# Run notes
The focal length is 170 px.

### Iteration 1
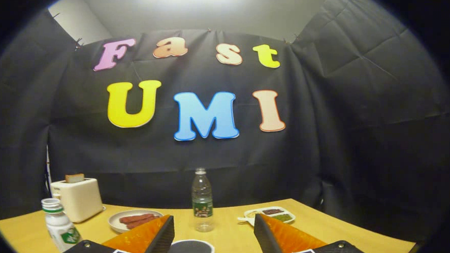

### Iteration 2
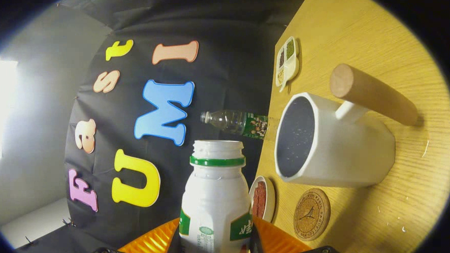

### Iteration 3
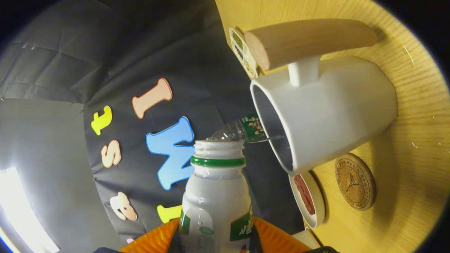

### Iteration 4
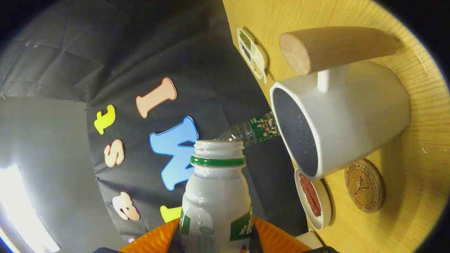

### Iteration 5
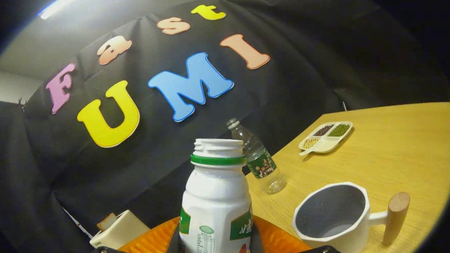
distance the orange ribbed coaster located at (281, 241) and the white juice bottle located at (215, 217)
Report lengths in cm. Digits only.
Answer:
4.9
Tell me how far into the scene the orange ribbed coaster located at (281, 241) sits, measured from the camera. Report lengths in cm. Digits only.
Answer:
7.7
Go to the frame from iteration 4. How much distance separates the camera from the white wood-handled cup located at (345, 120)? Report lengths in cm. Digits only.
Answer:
6.9
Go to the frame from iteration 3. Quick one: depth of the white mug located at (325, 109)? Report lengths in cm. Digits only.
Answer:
7.5
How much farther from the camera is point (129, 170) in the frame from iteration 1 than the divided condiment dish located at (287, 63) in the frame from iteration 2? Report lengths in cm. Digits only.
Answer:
24.9
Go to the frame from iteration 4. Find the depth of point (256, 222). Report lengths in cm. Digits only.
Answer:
10.6
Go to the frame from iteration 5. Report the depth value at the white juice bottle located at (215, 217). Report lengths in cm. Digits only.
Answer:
8.2
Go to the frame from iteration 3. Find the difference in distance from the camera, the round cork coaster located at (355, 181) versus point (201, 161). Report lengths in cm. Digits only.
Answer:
4.4
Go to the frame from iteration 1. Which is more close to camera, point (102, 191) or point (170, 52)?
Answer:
point (102, 191)
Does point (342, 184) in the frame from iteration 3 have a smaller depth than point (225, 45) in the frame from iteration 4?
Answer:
yes
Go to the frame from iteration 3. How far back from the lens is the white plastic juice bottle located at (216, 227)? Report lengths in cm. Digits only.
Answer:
8.1
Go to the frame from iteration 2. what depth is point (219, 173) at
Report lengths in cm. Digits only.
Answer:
9.2
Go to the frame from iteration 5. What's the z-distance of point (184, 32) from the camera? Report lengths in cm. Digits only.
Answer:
72.5
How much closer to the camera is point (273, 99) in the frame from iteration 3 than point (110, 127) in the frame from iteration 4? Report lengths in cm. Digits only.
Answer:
79.2
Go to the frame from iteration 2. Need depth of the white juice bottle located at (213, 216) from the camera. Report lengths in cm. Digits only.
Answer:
8.2
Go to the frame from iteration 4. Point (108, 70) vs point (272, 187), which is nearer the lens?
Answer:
point (272, 187)
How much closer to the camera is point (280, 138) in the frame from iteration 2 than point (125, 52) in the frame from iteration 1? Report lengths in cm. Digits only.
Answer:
67.6
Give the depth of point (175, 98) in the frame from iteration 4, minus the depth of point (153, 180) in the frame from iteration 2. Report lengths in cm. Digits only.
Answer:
11.3
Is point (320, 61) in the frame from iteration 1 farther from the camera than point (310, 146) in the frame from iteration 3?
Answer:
yes
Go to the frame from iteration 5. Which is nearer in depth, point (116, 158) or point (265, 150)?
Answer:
point (265, 150)
